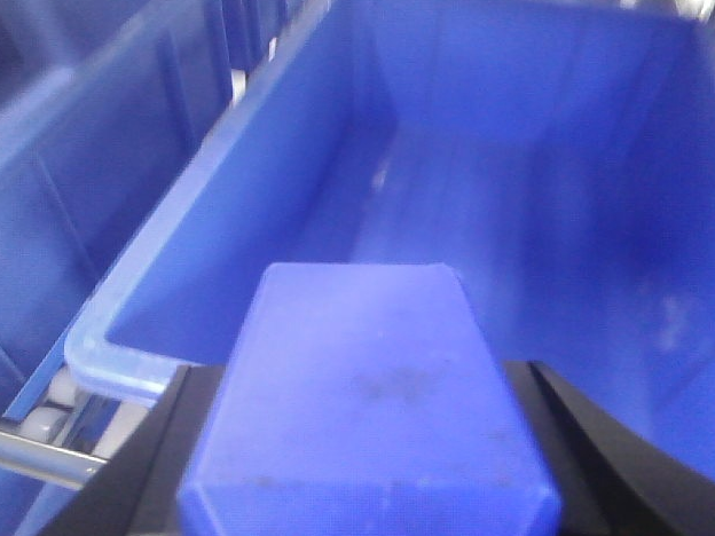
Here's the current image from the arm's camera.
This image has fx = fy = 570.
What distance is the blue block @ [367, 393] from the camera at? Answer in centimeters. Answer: Approx. 7.9 centimeters
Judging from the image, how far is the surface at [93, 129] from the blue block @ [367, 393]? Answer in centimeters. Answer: Approx. 43.2 centimeters
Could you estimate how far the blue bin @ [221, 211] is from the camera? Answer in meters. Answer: Approx. 0.367 meters
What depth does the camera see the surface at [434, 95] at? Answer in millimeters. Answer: Approx. 628 millimeters
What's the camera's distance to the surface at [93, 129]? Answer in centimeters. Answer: Approx. 43.9 centimeters
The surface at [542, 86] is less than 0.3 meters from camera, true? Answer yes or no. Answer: No
